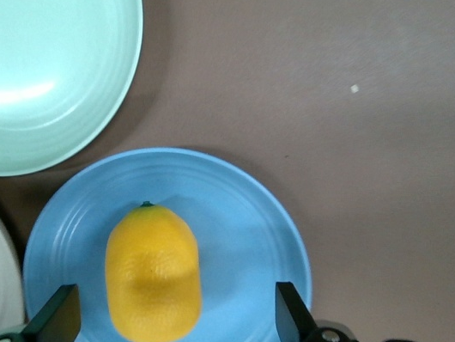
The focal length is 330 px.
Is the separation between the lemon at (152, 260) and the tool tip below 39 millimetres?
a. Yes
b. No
a
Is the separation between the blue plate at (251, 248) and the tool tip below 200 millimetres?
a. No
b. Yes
b
